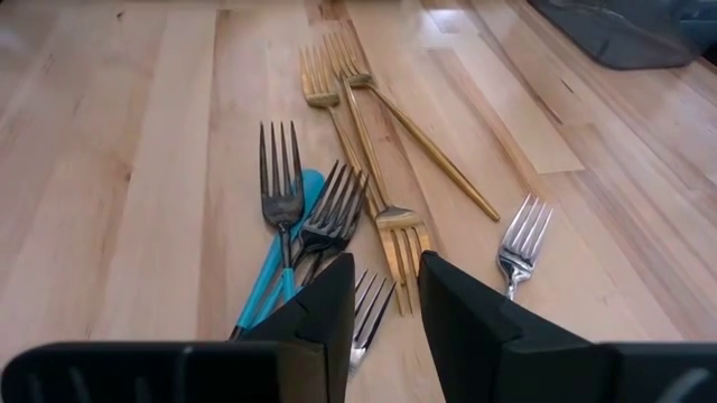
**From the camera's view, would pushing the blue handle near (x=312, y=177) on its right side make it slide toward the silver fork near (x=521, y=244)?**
No.

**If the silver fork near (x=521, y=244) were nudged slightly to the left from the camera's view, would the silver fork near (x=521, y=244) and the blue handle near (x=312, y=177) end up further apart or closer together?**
Closer together.

